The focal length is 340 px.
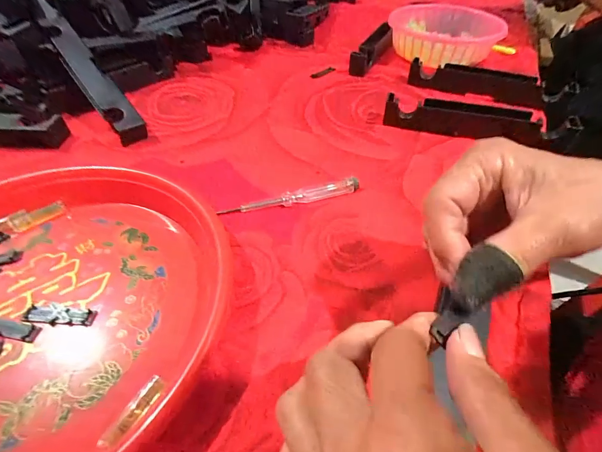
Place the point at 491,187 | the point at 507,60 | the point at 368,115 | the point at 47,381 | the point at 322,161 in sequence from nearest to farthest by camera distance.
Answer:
the point at 491,187, the point at 47,381, the point at 322,161, the point at 368,115, the point at 507,60

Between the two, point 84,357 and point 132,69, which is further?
point 132,69

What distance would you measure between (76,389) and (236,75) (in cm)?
43.4

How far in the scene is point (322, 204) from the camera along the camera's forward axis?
0.991 ft

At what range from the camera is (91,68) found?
37.6 centimetres

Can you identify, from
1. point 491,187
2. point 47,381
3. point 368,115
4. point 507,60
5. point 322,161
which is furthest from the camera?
point 507,60

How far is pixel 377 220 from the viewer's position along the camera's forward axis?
11.43 inches

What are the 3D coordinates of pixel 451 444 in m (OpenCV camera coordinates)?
(0.041, 0.060, 0.092)

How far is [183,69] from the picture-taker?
0.493 metres

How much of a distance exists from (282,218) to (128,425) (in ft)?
0.587

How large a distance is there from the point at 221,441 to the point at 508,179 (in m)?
0.202

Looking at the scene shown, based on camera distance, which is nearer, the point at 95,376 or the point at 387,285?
the point at 95,376

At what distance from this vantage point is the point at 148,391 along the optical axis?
0.618 feet

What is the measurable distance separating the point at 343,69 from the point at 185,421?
49.4 centimetres

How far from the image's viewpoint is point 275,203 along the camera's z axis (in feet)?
0.994

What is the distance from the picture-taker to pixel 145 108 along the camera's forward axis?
0.415 m

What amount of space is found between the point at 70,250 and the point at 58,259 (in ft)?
0.035

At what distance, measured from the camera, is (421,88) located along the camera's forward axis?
46.2cm

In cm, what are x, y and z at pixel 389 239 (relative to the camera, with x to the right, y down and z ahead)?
(7.3, 1.1, 27.6)

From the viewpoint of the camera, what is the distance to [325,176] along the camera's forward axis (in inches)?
13.36

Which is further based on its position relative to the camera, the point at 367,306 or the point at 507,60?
the point at 507,60

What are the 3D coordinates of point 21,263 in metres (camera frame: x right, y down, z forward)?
(-0.211, 0.029, 0.253)

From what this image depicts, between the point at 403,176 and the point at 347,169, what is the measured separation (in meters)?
0.055
